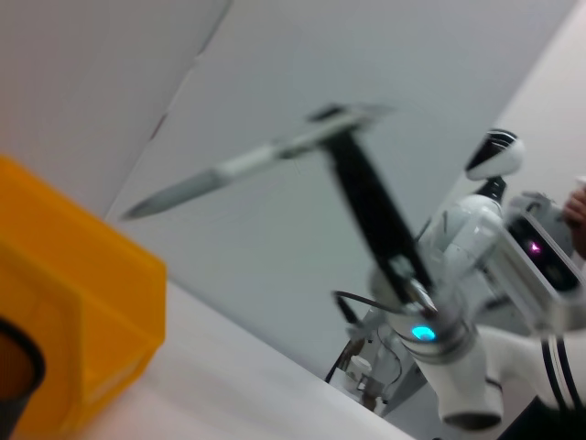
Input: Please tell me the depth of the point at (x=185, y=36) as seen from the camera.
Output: The point at (x=185, y=36) is at a depth of 0.720 m.
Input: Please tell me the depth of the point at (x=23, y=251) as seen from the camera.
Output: The point at (x=23, y=251) is at a depth of 0.371 m.
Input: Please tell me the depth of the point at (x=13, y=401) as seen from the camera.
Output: The point at (x=13, y=401) is at a depth of 0.272 m.
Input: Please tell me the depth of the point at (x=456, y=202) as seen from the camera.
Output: The point at (x=456, y=202) is at a depth of 2.037 m.
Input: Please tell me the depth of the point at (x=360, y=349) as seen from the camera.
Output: The point at (x=360, y=349) is at a depth of 2.328 m.
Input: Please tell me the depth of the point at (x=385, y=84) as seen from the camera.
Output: The point at (x=385, y=84) is at a depth of 0.760 m.
